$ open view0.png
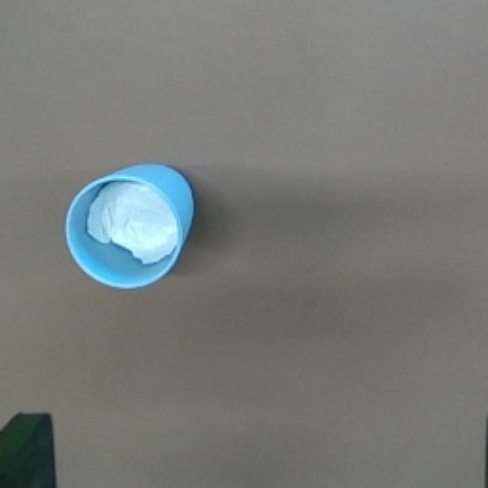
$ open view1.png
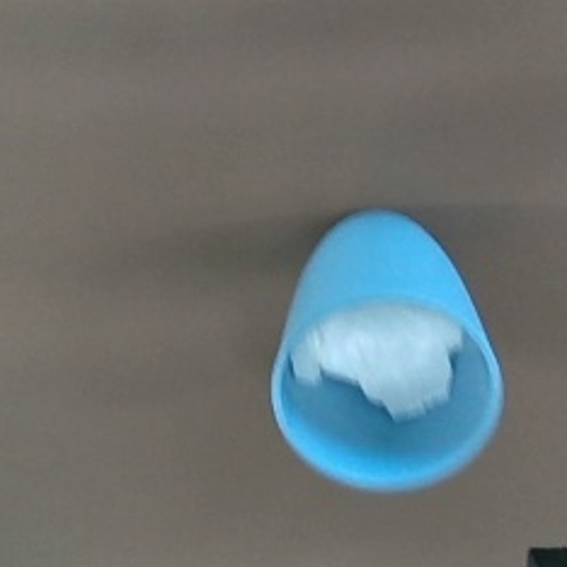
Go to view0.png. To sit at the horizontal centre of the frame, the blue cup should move right.
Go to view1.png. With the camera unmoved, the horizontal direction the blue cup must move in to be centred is left.
